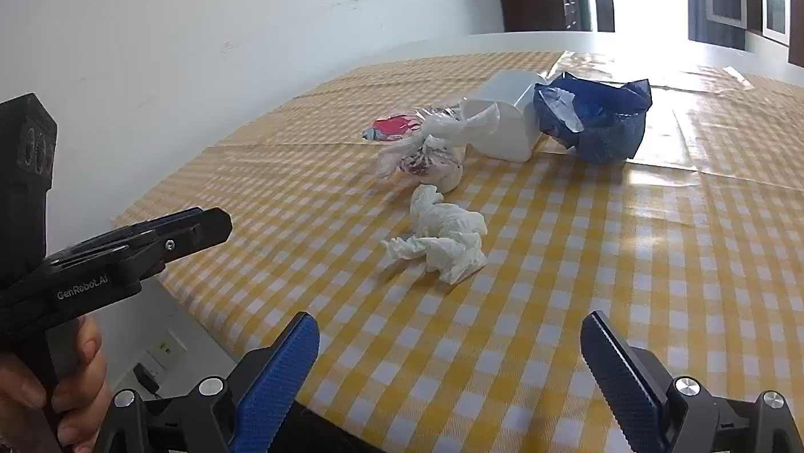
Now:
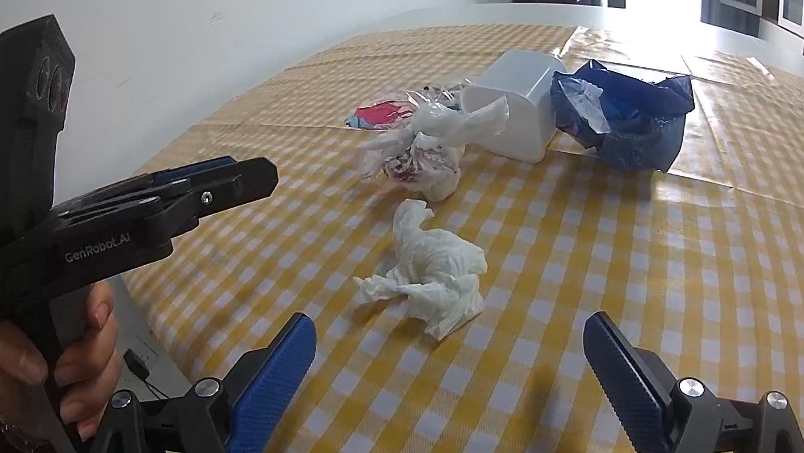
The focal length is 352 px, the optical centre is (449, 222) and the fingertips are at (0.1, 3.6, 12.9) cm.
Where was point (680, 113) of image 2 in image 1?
[639, 109]
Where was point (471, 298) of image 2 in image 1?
[475, 252]
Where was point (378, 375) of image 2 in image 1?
[401, 317]
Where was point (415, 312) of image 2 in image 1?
[432, 263]
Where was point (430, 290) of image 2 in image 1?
[444, 242]
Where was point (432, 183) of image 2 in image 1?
[440, 177]
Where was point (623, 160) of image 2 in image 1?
[597, 154]
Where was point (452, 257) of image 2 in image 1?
[459, 219]
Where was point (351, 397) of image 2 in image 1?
[379, 335]
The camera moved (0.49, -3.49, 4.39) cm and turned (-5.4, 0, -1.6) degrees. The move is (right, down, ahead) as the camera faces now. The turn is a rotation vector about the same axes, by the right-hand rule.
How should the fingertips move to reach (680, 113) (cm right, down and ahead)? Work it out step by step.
Same point in image 1: (639, 109)
Lens distortion: significant, but it mostly cancels in the depth
Without the rotation = (639, 109) rotated by (5.4, 0, 1.6) degrees = (649, 77)
Disparity in y = 77 - 113 = -36 px
Pixels from centre = 77 - 222 = -145 px
Depth = (focal length * move down - pixels from centre * move ahead) / disparity = (352 * (-3.49) - (-145) * 4.39) / (-36) = (-1228.48 - (-636.55)) / (-36) = -591.93 / (-36) = 16.4 cm
Right of the camera ≈ 13.3 cm
Down from the camera ≈ -6.3 cm
From the fingertips = (right, down, depth) - fingertips = (13.3, -6.3, 16.4) - (0.1, 3.6, 12.9) = (13.2, -9.9, 3.5) cm
Between the fingers? no
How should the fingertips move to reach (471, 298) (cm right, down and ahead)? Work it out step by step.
Same point in image 1: (475, 252)
Lens distortion: small
Without the rotation = (475, 252) rotated by (5.4, 0, 1.6) degrees = (475, 219)
Disparity in y = 219 - 298 = -79 px
Pixels from centre = 219 - 222 = -3 px
Depth = (focal length * move down - pixels from centre * move ahead) / disparity = (352 * (-3.49) - (-3) * 4.39) / (-79) = (-1228.48 - (-13.17)) / (-79) = -1215.31 / (-79) = 15.4 cm
Right of the camera = (x - centre x) * depth / focal length = (471 - 449) * 15.4 / 352 = 1.0 cm
Down from the camera = (y - centre y) * depth / focal length = (298 - 222) * 15.4 / 352 = 3.3 cm
From the fingertips = (right, down, depth) - fingertips = (1.0, 3.3, 15.4) - (0.1, 3.6, 12.9) = (0.9, -0.3, 2.5) cm
Between the fingers? no
